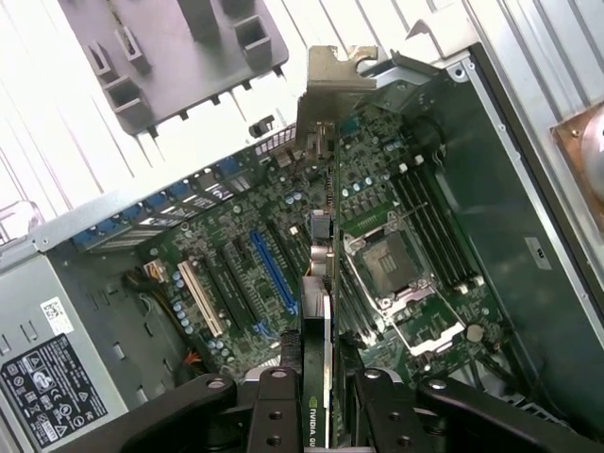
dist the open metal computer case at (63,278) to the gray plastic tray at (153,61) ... 10.8 in
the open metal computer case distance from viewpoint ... 10.1 in
